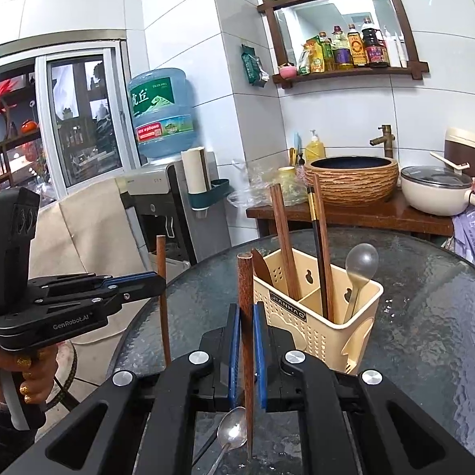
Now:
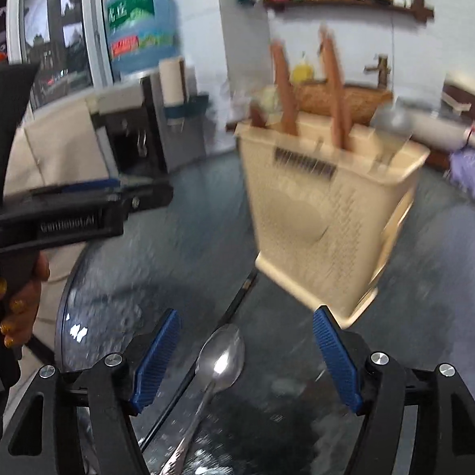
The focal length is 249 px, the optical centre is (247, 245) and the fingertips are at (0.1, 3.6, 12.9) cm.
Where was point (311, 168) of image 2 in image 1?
[293, 310]
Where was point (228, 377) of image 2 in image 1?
[239, 440]
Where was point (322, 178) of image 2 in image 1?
[299, 317]
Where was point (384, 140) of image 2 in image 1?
[353, 276]
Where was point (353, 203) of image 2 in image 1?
[318, 338]
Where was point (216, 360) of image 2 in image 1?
[231, 429]
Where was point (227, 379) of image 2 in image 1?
[238, 442]
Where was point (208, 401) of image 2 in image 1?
[224, 455]
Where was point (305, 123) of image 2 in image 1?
[299, 252]
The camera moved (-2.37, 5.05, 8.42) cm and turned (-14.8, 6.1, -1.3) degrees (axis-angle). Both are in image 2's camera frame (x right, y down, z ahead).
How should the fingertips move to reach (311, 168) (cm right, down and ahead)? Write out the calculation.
Match in image 1: (293, 310)
Lens distortion: too large to triangulate
Estimated depth ≈ 15.0 cm
Right of the camera ≈ 4.1 cm
Down from the camera ≈ -4.9 cm
Offset = (right, down, depth) - fingertips = (4.1, -4.9, 15.0) - (0.1, 3.6, 12.9) = (4.0, -8.5, 2.1) cm
Is that point where the fingertips would close? no
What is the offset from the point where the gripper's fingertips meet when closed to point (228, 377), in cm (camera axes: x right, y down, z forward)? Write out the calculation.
Match in image 1: (239, 440)
Lens distortion: too large to triangulate
Estimated depth ≈ 18.4 cm
Right of the camera ≈ -1.6 cm
Down from the camera ≈ 10.8 cm
Offset = (right, down, depth) - fingertips = (-1.6, 10.8, 18.4) - (0.1, 3.6, 12.9) = (-1.7, 7.2, 5.5) cm
Is that point where the fingertips would close? no
